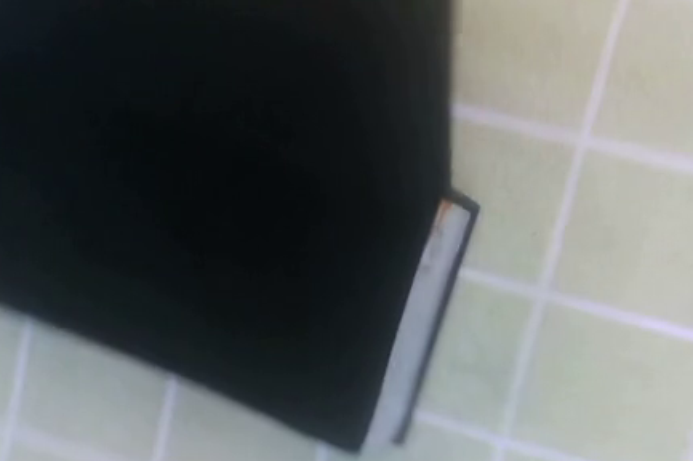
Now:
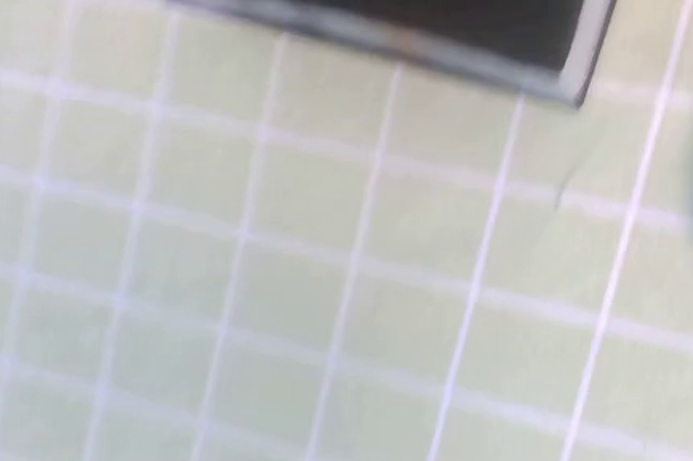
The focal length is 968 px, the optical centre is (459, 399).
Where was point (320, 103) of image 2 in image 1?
[74, 412]
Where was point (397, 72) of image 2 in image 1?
[170, 384]
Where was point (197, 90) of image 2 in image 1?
out of view
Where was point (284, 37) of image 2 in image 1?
[23, 325]
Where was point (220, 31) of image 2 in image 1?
out of view
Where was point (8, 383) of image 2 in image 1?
out of view
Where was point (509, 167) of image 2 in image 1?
out of view
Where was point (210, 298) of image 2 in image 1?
out of view
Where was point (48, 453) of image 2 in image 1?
out of view
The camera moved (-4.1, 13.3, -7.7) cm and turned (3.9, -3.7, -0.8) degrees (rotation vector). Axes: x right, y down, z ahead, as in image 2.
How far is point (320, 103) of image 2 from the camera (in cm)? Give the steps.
Match in image 1: (74, 412)
Lens distortion: small
With the camera's turn undone = (74, 412) rotated by (-3.9, 3.7, 0.8) degrees = (143, 472)
Shift in y = 472 - 103 = 369 px
Pixels from centre = 472 - 399 = 73 px
Depth = (focal length · move down - pixels from centre · move ahead) / shift = (968 · 13.3 - 73 · (-7.7)) / 369 = (12874.4 - (-562.1)) / 369 = 13436.5 / 369 = 36.4 cm
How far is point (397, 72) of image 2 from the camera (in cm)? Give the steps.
Match in image 1: (170, 384)
Lens distortion: small
With the camera's turn undone = (170, 384) rotated by (-3.9, 3.7, 0.8) degrees = (236, 446)
Shift in y = 446 - 72 = 374 px
Pixels from centre = 446 - 399 = 47 px
Depth = (focal length · move down - pixels from centre · move ahead) / shift = (968 · 13.3 - 47 · (-7.7)) / 374 = (12874.4 - (-361.9)) / 374 = 13236.3 / 374 = 35.4 cm
